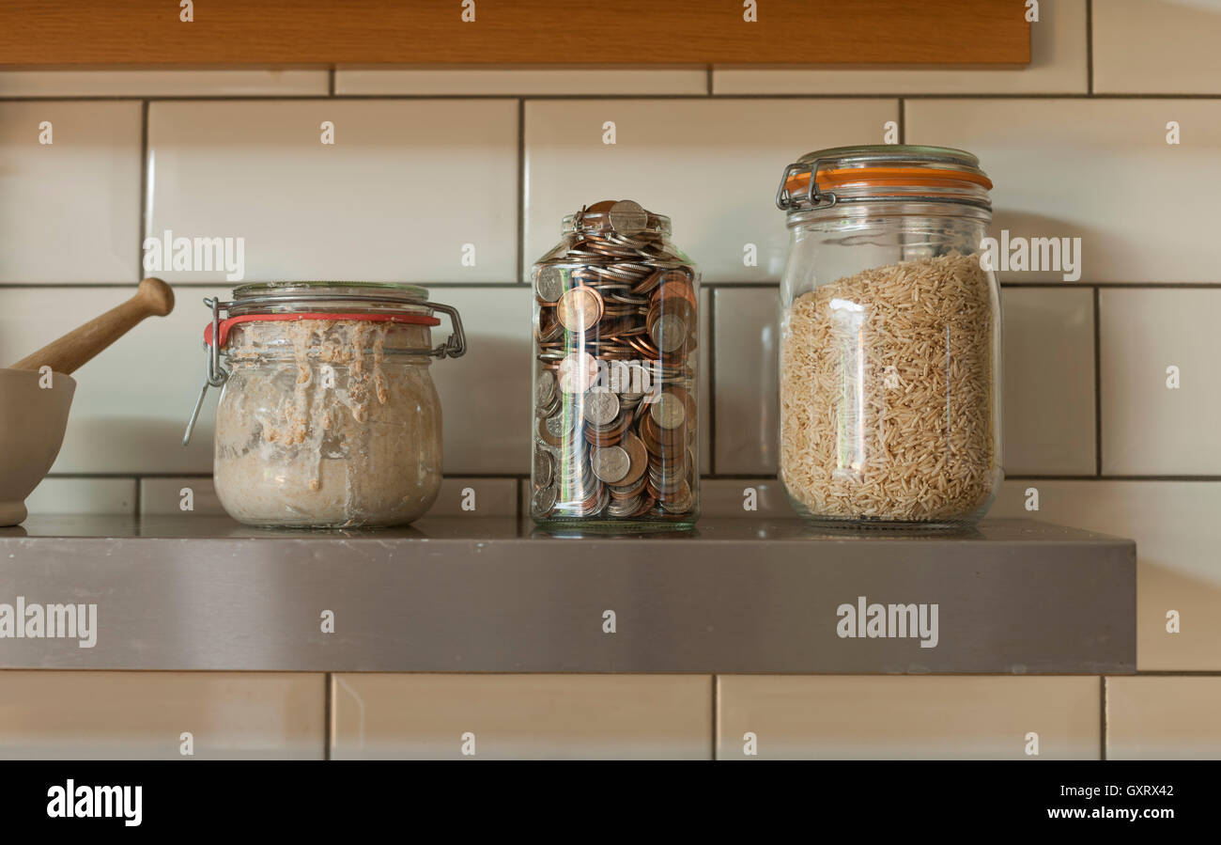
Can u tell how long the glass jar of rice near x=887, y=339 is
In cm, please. I'd guess 19.8 cm.
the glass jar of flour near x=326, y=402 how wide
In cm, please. About 12.4 cm across.
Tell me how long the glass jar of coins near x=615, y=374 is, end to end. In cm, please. It's about 16.6 cm long.
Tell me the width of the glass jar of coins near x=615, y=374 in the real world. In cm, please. My estimate is 8.1 cm.
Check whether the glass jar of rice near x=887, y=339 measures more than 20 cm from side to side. No.
